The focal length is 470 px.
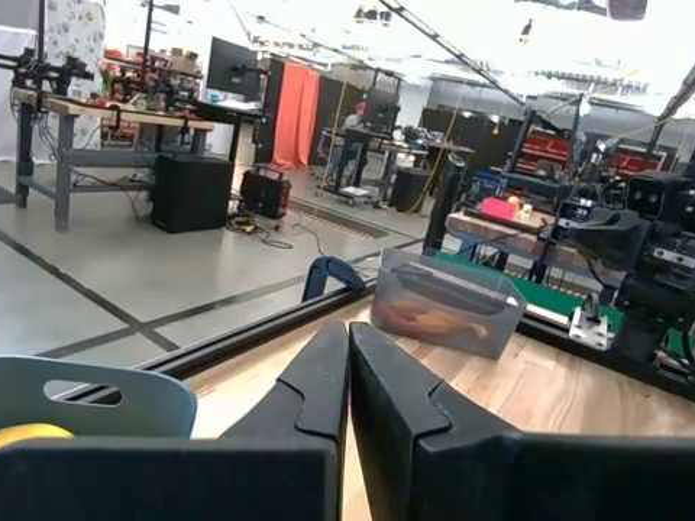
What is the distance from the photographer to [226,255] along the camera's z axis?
341.5 centimetres

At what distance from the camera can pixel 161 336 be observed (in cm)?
213.7

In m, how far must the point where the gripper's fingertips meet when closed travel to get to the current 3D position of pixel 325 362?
0.029

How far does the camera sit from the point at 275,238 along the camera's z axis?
4086 millimetres

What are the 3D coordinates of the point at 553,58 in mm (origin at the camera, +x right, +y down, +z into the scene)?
(1971, -1942, 4671)

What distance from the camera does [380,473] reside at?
77 mm

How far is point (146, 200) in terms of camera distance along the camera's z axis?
4119 mm

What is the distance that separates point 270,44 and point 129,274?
3.452m

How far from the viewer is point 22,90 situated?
298.8 cm

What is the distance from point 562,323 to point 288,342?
47.6 centimetres

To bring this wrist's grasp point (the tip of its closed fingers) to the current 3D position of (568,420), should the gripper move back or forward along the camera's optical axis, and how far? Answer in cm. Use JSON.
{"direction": "forward", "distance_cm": 41.3}

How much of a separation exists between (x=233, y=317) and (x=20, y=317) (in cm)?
100.1

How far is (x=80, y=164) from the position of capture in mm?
3101

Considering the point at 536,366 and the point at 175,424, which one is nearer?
the point at 175,424

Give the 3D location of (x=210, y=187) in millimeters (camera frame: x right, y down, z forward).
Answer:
(-1116, -594, 3738)

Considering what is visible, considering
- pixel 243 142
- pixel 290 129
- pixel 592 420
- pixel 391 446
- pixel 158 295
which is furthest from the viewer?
pixel 290 129

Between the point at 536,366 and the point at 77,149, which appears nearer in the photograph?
the point at 536,366

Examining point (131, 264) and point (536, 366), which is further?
point (131, 264)

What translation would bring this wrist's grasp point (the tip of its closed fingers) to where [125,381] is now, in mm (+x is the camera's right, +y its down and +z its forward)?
(-139, 55, 170)

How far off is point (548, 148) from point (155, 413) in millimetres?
3793

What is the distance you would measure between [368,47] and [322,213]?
73.37 inches

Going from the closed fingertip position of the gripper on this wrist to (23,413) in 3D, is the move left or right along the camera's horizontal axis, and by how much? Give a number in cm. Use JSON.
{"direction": "left", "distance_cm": 19.6}

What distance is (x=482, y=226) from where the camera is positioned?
1.768 m

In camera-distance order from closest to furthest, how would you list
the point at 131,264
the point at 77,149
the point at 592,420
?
the point at 592,420 < the point at 131,264 < the point at 77,149

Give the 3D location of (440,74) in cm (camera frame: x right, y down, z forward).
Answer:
(98.6, -199.0, 511.6)

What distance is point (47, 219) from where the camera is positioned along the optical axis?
3.217 m

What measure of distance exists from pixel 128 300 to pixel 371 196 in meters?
3.918
